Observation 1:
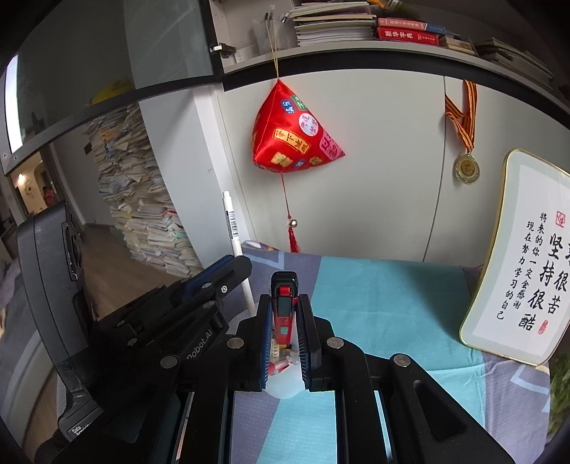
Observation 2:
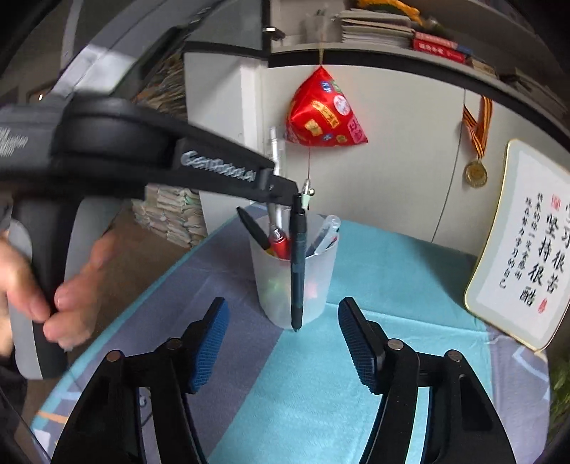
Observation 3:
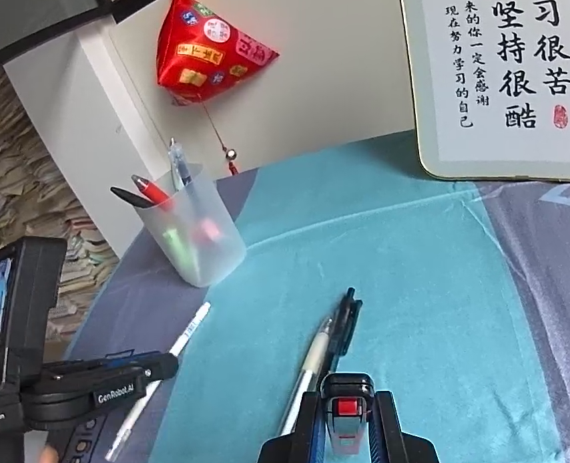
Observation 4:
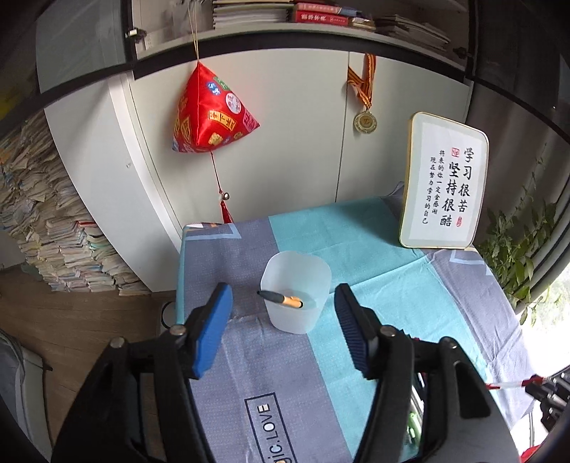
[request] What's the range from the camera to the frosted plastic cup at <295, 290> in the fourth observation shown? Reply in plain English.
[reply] Seen from the camera, the frosted plastic cup at <295, 290> in the fourth observation shown lies at a depth of 23.0cm.
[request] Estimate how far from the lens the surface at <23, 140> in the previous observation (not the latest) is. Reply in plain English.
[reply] Looking through the camera, the surface at <23, 140> in the previous observation (not the latest) is about 91.4cm away.
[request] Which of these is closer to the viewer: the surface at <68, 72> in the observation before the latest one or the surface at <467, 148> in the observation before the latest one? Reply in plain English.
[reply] When the surface at <68, 72> in the observation before the latest one and the surface at <467, 148> in the observation before the latest one are compared by distance to the camera, the closer is the surface at <467, 148> in the observation before the latest one.
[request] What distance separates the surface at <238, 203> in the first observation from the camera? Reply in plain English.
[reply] From the lens, the surface at <238, 203> in the first observation is about 63.2cm away.
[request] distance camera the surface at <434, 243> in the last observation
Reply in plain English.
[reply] The surface at <434, 243> in the last observation has a depth from the camera of 34.6cm.
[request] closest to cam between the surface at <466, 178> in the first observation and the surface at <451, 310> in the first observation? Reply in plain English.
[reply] Between the surface at <466, 178> in the first observation and the surface at <451, 310> in the first observation, the one that comes first in depth is the surface at <451, 310> in the first observation.
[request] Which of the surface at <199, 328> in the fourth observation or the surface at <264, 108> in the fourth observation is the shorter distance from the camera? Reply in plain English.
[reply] Of the surface at <264, 108> in the fourth observation and the surface at <199, 328> in the fourth observation, the one nearer the lens is the surface at <199, 328> in the fourth observation.
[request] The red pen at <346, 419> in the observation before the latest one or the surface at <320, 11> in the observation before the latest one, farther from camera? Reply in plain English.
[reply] Comparing the red pen at <346, 419> in the observation before the latest one with the surface at <320, 11> in the observation before the latest one, the object at greater depth is the surface at <320, 11> in the observation before the latest one.
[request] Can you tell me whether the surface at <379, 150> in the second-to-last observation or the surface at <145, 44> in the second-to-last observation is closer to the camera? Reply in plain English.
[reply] When the surface at <379, 150> in the second-to-last observation and the surface at <145, 44> in the second-to-last observation are compared by distance to the camera, the closer is the surface at <379, 150> in the second-to-last observation.
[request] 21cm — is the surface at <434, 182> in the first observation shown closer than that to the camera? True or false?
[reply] False
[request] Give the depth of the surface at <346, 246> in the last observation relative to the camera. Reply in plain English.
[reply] The distance between the camera and the surface at <346, 246> in the last observation comes out to 36.8cm.
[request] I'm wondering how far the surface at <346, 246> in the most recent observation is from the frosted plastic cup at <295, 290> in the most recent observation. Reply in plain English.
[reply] The distance of the frosted plastic cup at <295, 290> in the most recent observation from the surface at <346, 246> in the most recent observation is about 17.1cm.
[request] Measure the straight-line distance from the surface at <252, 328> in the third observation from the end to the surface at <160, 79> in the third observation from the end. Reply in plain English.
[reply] The distance of the surface at <252, 328> in the third observation from the end from the surface at <160, 79> in the third observation from the end is about 116.0cm.
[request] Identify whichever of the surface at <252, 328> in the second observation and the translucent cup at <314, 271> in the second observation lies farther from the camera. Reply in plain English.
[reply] When the surface at <252, 328> in the second observation and the translucent cup at <314, 271> in the second observation are compared by camera distance, the farther is the surface at <252, 328> in the second observation.
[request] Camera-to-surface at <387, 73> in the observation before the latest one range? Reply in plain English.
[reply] Seen from the camera, the surface at <387, 73> in the observation before the latest one lies at a depth of 64.4cm.
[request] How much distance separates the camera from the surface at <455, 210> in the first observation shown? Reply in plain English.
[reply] The estimated depth of the surface at <455, 210> in the first observation shown from the camera is 40.5cm.
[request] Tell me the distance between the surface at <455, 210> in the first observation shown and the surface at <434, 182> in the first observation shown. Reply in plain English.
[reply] From the surface at <455, 210> in the first observation shown to the surface at <434, 182> in the first observation shown it is 9.5cm.
